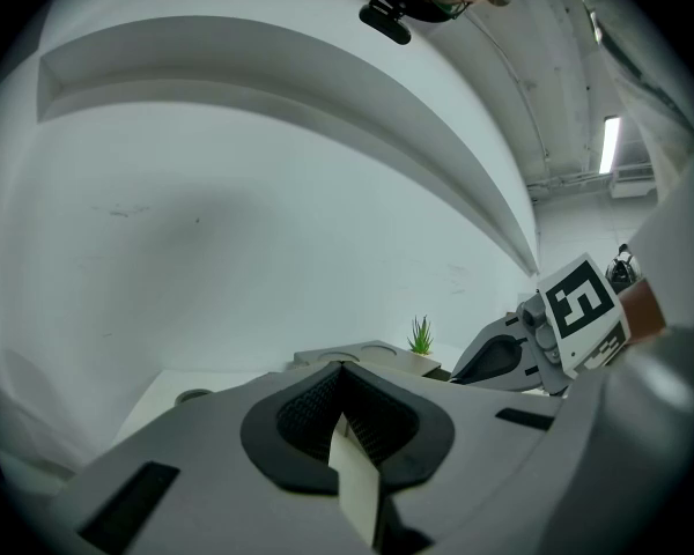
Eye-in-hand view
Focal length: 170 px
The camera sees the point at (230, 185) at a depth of 282 mm.
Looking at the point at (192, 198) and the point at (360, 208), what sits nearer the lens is the point at (192, 198).
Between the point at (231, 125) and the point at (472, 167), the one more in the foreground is the point at (231, 125).
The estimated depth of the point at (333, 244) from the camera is 399 mm.
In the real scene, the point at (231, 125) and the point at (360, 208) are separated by 374 mm, point to point.
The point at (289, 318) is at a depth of 348 mm.
